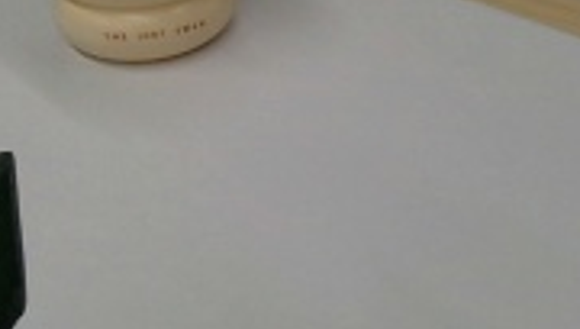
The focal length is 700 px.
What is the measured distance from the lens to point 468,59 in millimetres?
376

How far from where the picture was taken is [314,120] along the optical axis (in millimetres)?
336

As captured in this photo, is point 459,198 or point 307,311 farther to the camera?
point 459,198

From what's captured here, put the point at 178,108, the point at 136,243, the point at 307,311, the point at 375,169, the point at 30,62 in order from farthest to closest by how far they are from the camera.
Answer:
1. the point at 30,62
2. the point at 178,108
3. the point at 375,169
4. the point at 136,243
5. the point at 307,311

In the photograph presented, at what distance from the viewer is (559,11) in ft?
1.52

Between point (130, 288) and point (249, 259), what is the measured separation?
0.04 meters

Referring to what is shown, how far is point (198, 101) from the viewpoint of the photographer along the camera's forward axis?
13.81 inches

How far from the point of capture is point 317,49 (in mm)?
386

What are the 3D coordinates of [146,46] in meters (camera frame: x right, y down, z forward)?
(-0.075, -0.062, 0.365)

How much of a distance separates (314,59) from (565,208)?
0.15m

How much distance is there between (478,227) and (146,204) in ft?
0.45

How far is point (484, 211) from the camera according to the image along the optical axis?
11.31 inches

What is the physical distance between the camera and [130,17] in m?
0.36

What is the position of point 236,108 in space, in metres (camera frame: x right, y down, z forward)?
(-0.026, -0.028, 0.345)

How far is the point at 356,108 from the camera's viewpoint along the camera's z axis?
34.3cm

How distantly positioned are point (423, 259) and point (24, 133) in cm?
19.6

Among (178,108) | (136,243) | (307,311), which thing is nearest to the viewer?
(307,311)

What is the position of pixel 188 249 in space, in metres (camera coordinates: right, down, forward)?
(-0.039, 0.033, 0.274)

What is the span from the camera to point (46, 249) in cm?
27.6

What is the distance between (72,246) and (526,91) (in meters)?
0.23

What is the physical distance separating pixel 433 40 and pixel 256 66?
4.02 inches

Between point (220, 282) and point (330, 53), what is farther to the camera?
point (330, 53)

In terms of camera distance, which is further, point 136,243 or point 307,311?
point 136,243
